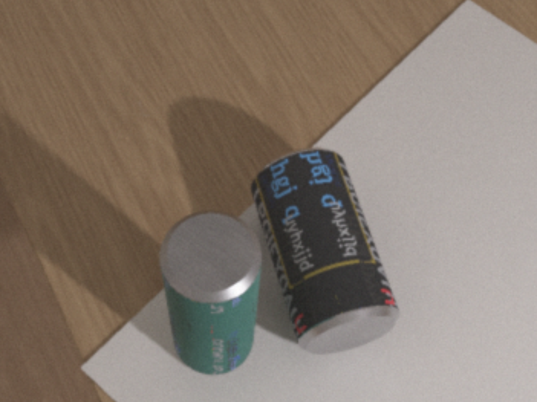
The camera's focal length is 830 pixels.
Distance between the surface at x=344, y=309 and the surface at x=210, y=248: 4.1 inches
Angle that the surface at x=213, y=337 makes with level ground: 90°
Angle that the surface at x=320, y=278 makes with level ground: 25°
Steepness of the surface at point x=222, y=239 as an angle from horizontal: 0°
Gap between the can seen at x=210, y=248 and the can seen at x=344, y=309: 0.8 inches
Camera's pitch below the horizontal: 61°
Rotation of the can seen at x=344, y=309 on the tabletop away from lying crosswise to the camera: 74°
